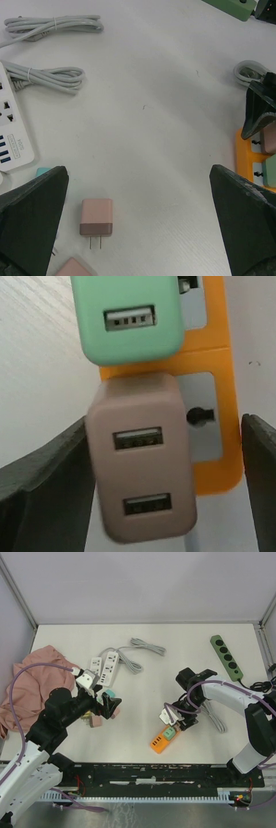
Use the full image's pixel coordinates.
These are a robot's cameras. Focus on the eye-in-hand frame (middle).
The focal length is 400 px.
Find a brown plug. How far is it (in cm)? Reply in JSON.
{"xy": [141, 469], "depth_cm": 10.6}
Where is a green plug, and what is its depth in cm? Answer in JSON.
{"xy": [125, 283], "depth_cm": 10.2}
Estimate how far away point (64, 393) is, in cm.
18.9
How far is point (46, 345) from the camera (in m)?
0.183
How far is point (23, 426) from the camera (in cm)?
19.3
